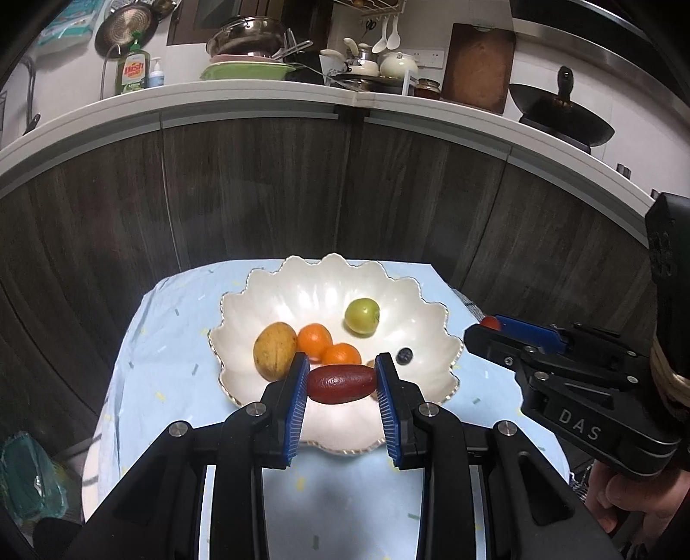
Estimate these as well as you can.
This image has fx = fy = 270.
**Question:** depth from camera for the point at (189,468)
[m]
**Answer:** about 0.050 m

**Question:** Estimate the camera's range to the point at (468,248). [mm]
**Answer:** about 486 mm

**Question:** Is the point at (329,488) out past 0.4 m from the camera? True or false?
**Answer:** false

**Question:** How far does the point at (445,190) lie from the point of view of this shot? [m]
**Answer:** about 0.473 m

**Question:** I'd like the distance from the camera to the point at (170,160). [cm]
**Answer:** about 33.9 cm

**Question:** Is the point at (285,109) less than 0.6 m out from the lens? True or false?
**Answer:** true

